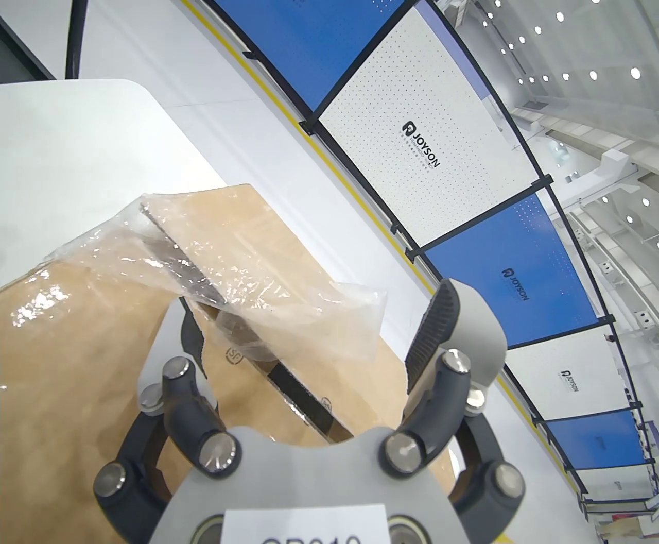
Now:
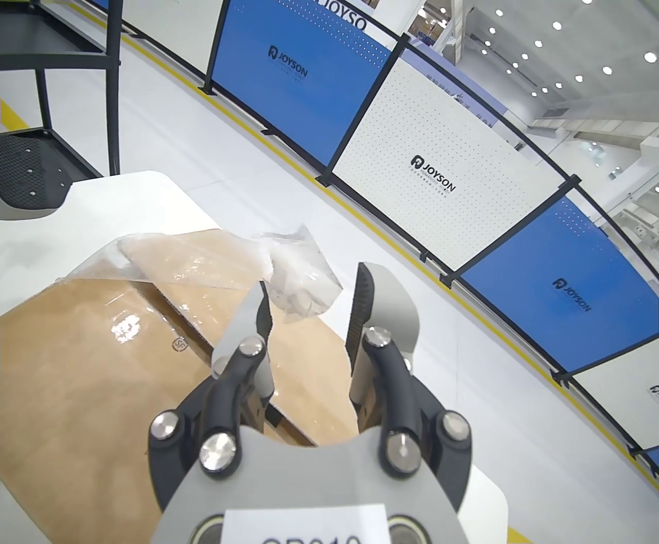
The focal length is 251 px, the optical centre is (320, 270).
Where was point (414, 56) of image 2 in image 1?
[429, 9]
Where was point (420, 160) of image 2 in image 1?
[412, 128]
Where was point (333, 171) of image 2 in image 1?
[320, 118]
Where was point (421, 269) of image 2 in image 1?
[391, 240]
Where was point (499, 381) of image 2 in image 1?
hidden
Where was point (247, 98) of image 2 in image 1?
[231, 9]
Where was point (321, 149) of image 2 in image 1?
[309, 90]
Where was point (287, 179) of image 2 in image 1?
[268, 117]
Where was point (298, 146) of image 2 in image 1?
[285, 81]
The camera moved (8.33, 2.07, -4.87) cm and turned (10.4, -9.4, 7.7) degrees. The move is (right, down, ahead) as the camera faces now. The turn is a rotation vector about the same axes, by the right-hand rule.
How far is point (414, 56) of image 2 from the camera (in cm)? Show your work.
Same point in image 1: (429, 9)
Lens distortion: too large to triangulate
Depth by eye ~ 165.9 cm
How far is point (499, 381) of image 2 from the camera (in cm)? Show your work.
Same point in image 1: hidden, so can't triangulate
Depth by eye ~ 171.3 cm
